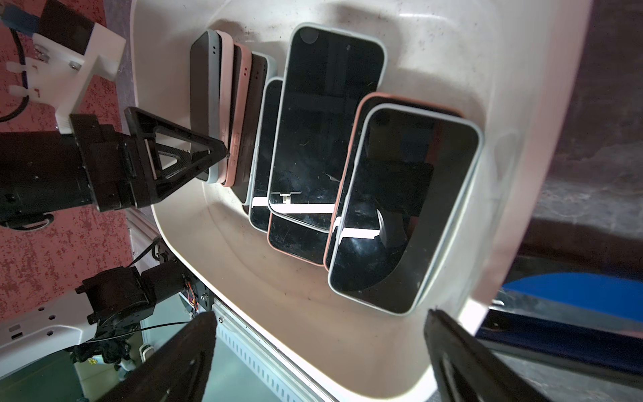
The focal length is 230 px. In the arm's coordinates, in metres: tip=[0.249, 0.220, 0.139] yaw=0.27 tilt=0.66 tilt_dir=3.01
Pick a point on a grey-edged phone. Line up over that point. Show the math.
Grey-edged phone: at (404, 204)
Going straight down, the gripper lands at: (394, 242)
Error right in the picture ~ 0.005 m
Error up in the picture ~ 0.029 m
Picture right, in the arm's axes = (cos(yaw), sin(yaw)) = (cos(0.27), sin(0.27)) = (0.964, 0.267)
Picture up, in the arm's axes = (-sin(yaw), cos(yaw)) = (-0.267, 0.964)
Move = error right * picture right + error up * picture up = 0.005 * (0.964, 0.267) + 0.029 * (-0.267, 0.964) = (-0.003, 0.029) m
New position = tip + move = (0.249, 0.220) + (-0.003, 0.029) = (0.246, 0.249) m
Length of the move = sqrt((-0.003)**2 + 0.029**2) = 0.029 m
Already lined up (within 0.02 m)? 0.029 >= 0.02, so no
